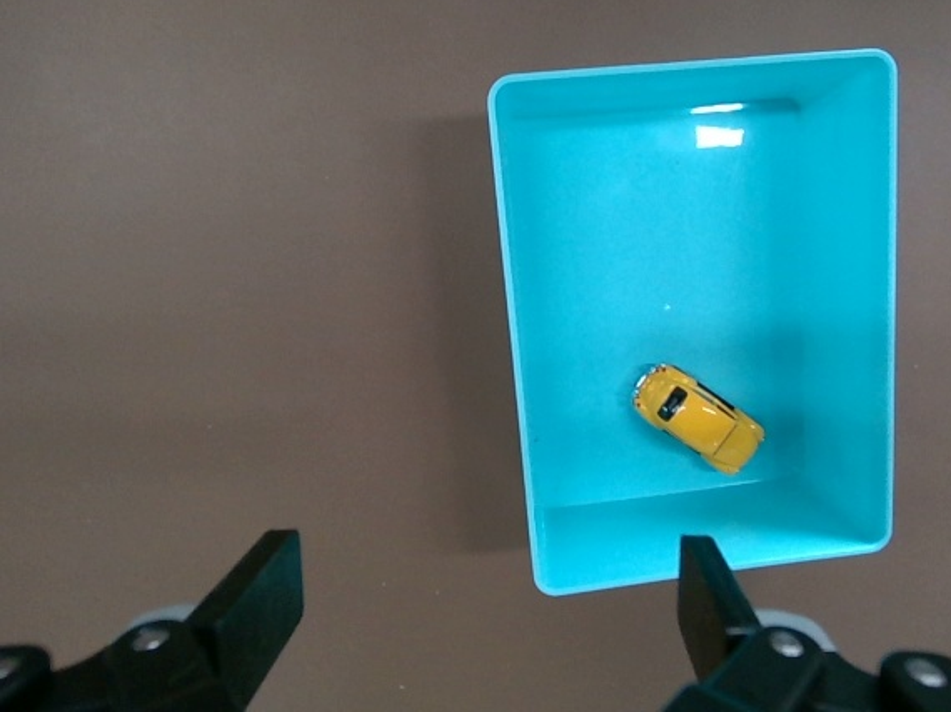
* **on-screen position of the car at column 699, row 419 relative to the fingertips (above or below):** above
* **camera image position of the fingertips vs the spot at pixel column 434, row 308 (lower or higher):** lower
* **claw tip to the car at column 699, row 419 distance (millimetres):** 338
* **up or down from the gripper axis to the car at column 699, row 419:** down
